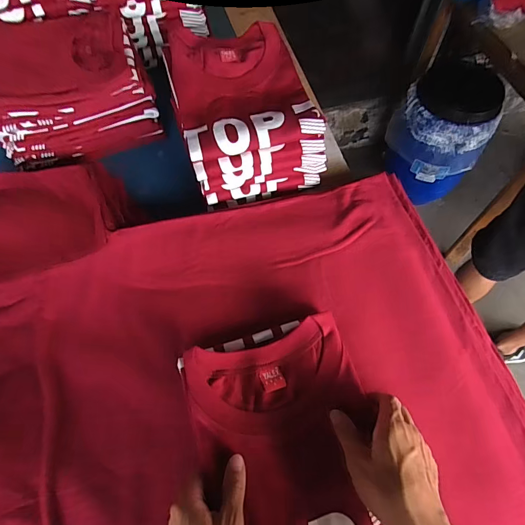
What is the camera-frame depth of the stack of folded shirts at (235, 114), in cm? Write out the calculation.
Opposite edges: (181, 26), (221, 206)
Actual size parallel to the image plane ≈ 28.1 cm
Apparent size = sqrt((221 - 181)^2 + (206 - 26)^2) = 184 px
Focal length ≈ 370 px
Depth = focal length * actual size / apparent size = 370 * 28.1 / 184 = 56.5 cm
